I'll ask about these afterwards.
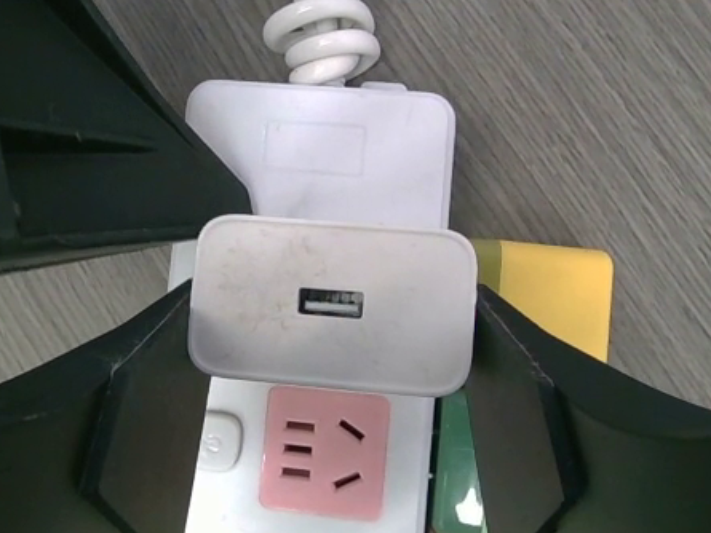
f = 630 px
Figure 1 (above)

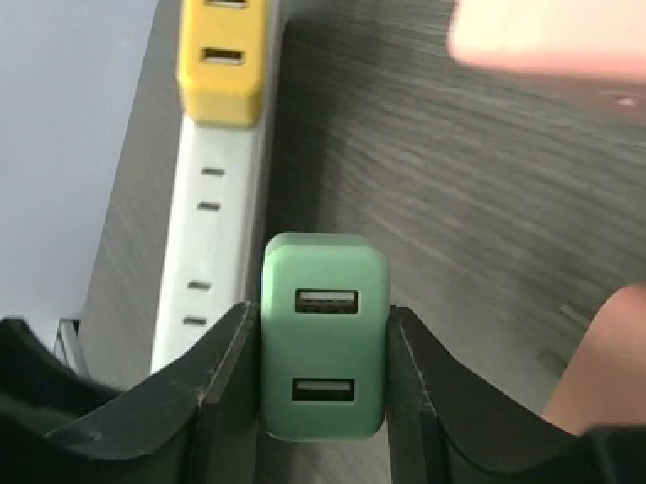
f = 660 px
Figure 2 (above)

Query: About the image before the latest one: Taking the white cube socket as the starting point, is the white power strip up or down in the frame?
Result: up
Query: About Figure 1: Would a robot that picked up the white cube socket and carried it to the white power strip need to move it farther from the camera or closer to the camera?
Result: farther
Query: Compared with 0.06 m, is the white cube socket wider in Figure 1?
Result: nope
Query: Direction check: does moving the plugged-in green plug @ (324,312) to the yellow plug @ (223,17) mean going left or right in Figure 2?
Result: left
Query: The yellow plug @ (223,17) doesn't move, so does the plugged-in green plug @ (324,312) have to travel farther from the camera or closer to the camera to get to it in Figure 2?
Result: farther
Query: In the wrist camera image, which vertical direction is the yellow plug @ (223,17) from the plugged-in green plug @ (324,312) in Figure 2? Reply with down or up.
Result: up
